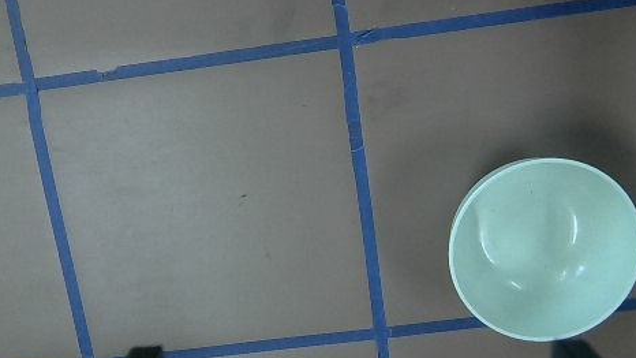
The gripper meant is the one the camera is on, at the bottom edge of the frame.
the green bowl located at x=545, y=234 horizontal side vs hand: right
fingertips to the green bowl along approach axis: 13 inches
